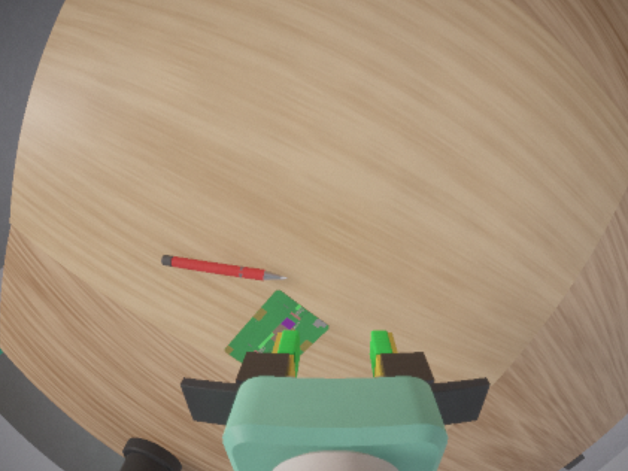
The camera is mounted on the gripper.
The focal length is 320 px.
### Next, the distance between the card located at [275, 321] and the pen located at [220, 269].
63 mm.

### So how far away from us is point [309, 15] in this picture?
181 mm.

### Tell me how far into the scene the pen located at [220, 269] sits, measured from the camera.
232 mm.

